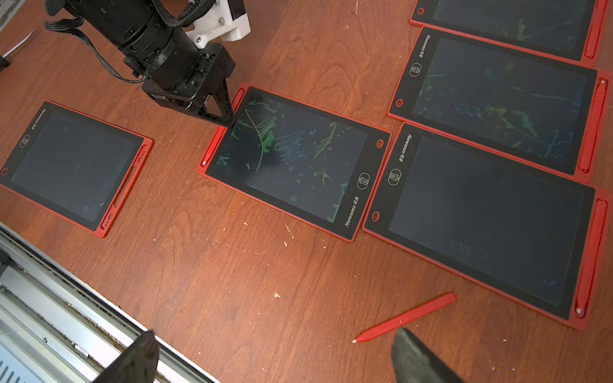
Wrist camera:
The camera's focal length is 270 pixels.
is the spot at (515, 376) nearer to camera compared to the spot at (559, 28)
Reply YES or NO.
YES.
What is the depth value of the spot at (296, 331) (m)?
0.289 meters.
What's the distance to the spot at (342, 128) from the camera position (m)?
0.352 meters.
